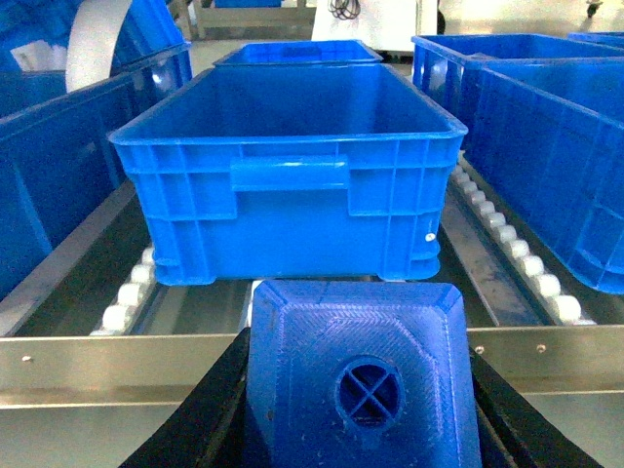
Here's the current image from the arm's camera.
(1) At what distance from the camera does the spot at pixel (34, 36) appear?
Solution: Depth: 71.7 cm.
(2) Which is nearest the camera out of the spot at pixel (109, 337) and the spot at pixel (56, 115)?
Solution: The spot at pixel (109, 337) is closer.
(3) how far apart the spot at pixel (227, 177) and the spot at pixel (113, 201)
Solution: Just about 31.5 cm.
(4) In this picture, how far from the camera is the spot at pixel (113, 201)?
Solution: The spot at pixel (113, 201) sits about 58.4 cm away.
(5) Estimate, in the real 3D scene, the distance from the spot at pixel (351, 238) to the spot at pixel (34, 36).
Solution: 73.6 cm or so.
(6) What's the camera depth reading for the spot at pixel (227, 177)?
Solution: Around 36.0 cm.
